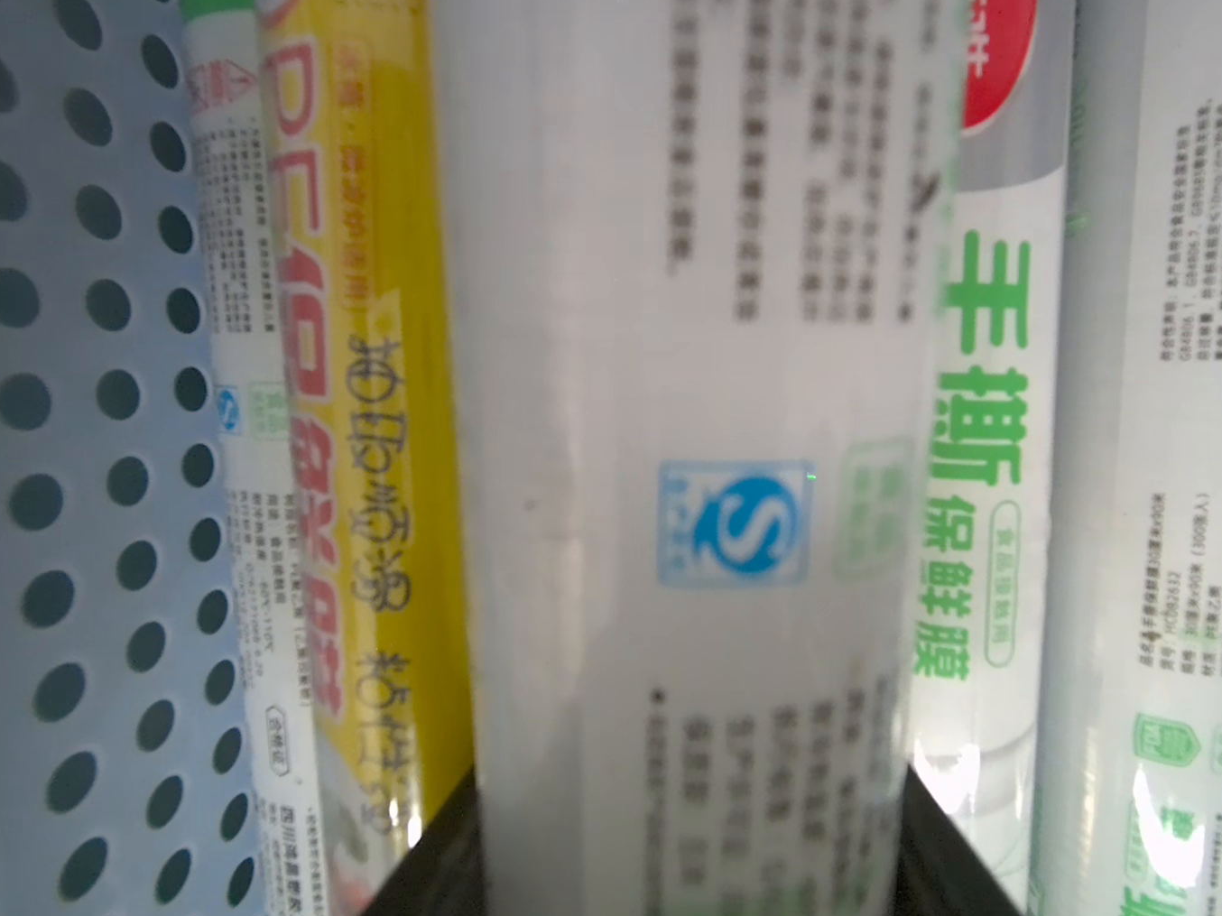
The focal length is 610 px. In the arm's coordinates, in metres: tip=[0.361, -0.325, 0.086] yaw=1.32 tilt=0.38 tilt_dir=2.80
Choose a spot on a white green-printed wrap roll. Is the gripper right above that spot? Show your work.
White green-printed wrap roll: pixel (1209, 50)
Going straight down, the gripper lands at: (690, 703)
Offset right in the image ~ 0.091 m
Offset up in the image ~ 0.111 m
Image right, in the arm's axes = (cos(yaw), sin(yaw)) = (cos(1.32), sin(1.32)) = (0.248, 0.969)
Image up, in the arm's axes = (-sin(yaw), cos(yaw)) = (-0.969, 0.248)
Move = offset right * image right + offset up * image up = 0.091 * (0.248, 0.969) + 0.111 * (-0.969, 0.248) = (-0.085, 0.116) m
New position = tip + move = (0.361, -0.325) + (-0.085, 0.116) = (0.276, -0.209) m
Length of the move = sqrt((-0.085)**2 + 0.116**2) = 0.144 m
Lined up (within 0.02 m)? 0.144 >= 0.02, so no
